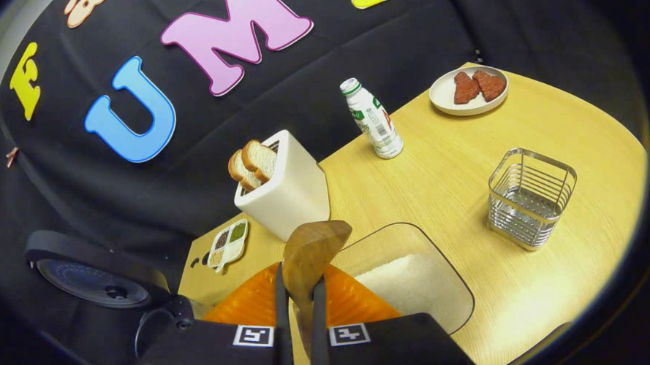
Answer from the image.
### What is the distance between the camera and the spot at pixel (x=357, y=263)? Roughly is fine.
Around 14 in

### Please tell me the depth of the spot at pixel (x=114, y=226) as seen from the camera. Roughly is fine.
Around 25 in

### How far off is the toaster at (x=286, y=186) from whoever took this picture? Roughly is fine.
Around 15 in

### Is it the case that the small divided dish at (x=228, y=245) is closer to the camera than the plate at (x=469, y=90)?
No

